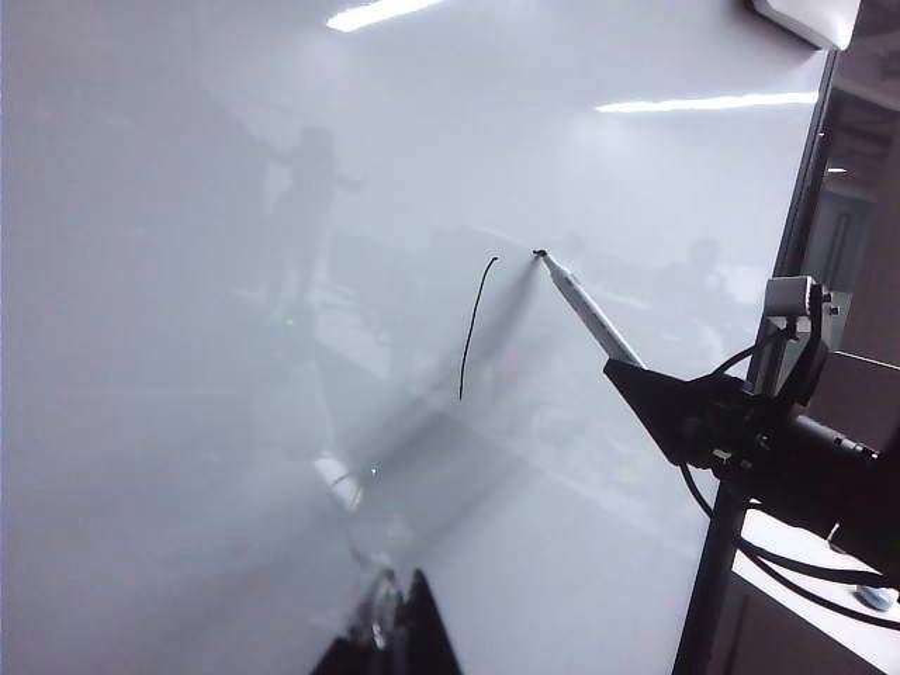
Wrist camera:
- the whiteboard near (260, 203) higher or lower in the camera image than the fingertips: higher
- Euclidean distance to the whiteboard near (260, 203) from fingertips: 11.1 in
